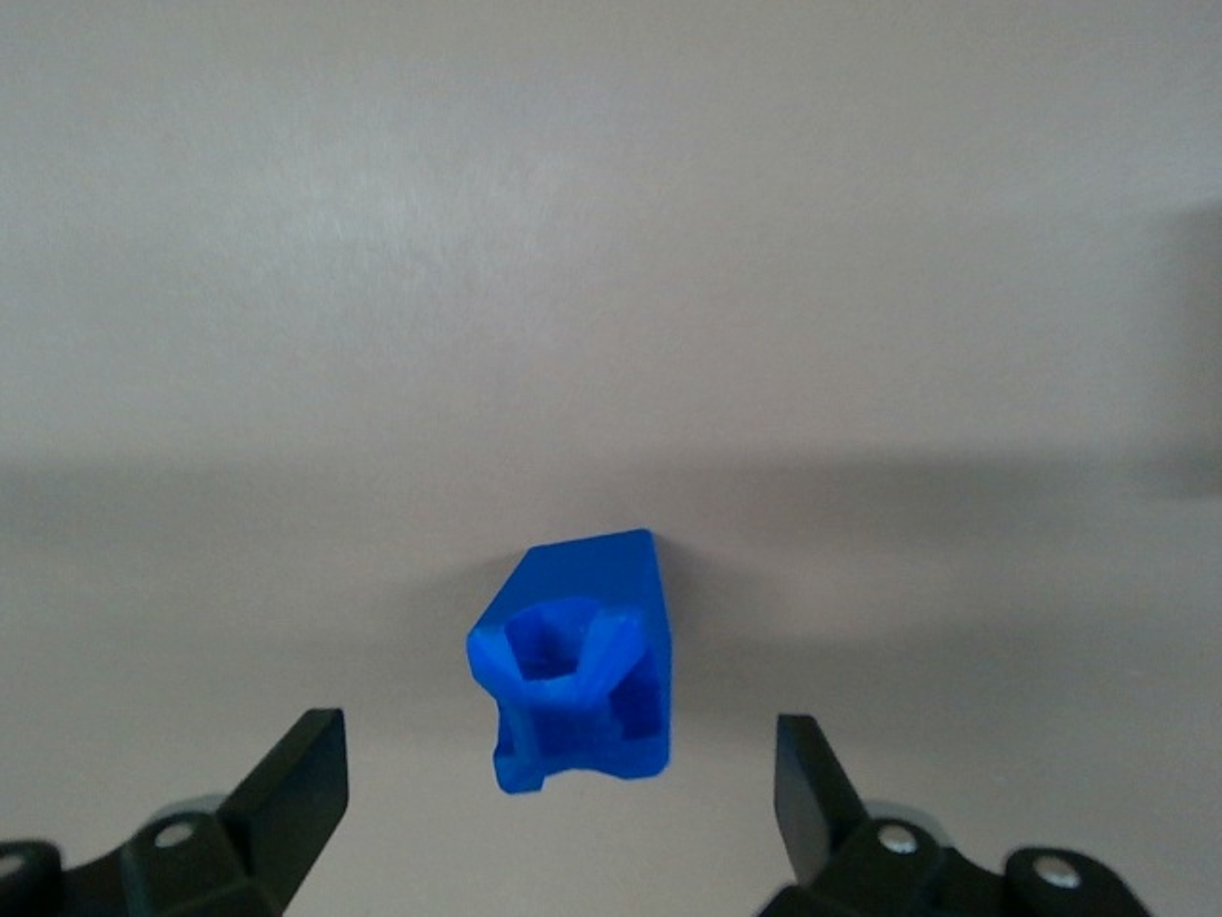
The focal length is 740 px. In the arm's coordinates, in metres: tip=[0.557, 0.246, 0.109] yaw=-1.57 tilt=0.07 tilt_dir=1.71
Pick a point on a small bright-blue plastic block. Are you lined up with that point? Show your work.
Small bright-blue plastic block: at (569, 644)
Where the gripper would land: (588, 659)
Offset right in the picture ~ -0.007 m
Offset up in the picture ~ 0.000 m
Picture right, in the arm's axes = (cos(yaw), sin(yaw)) = (cos(-1.57), sin(-1.57)) = (0.001, -1.000)
Picture up, in the arm's axes = (-sin(yaw), cos(yaw)) = (1.000, 0.001)
Move = offset right * picture right + offset up * picture up = -0.007 * (0.001, -1.000) + 0.000 * (1.000, 0.001) = (0.000, 0.007) m
New position = tip + move = (0.557, 0.246) + (0.000, 0.007) = (0.557, 0.253) m
Distance to move = sqrt(0.000**2 + 0.007**2) = 0.007 m
Lined up (within 0.02 m)? 0.007 < 0.02, so yes
